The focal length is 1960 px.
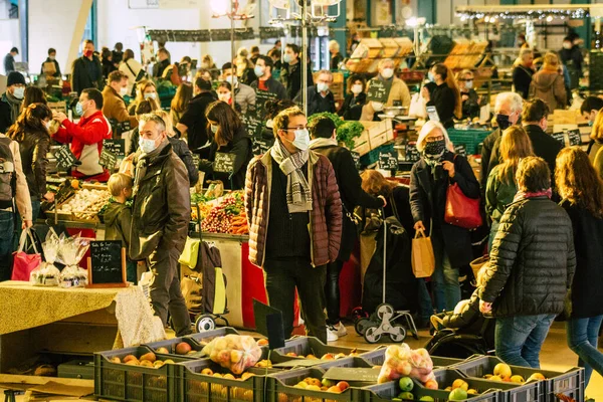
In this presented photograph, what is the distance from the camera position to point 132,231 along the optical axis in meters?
12.1

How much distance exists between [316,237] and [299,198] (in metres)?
0.23

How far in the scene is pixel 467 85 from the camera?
900 inches

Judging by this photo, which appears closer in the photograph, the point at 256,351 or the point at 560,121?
the point at 256,351

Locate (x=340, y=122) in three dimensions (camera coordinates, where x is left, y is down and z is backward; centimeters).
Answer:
(-32, -66, -1633)

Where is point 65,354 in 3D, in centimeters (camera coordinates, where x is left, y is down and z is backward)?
(123, 80, -1022)

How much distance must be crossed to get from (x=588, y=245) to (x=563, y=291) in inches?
26.6

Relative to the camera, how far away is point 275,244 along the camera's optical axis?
10.5 metres

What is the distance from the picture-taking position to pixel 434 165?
512 inches

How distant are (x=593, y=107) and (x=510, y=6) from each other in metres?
26.8

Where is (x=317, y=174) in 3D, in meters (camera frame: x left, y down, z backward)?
(-0.08, -0.14, -10.64)

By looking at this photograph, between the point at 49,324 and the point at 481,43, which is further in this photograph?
the point at 481,43

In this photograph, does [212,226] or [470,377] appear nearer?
[470,377]

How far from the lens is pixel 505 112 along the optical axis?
13.5 m

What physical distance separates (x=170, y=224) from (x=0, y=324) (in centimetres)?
192

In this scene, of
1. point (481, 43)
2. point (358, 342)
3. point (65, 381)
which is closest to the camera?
point (65, 381)

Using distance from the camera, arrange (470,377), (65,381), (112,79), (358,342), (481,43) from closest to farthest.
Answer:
(470,377) < (65,381) < (358,342) < (112,79) < (481,43)

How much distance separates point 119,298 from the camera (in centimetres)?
943

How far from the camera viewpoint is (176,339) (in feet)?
29.0

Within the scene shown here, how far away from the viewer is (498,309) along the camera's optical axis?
9551mm

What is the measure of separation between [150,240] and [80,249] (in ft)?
3.70

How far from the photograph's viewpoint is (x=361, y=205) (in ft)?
41.8

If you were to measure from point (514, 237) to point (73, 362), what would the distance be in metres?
2.36
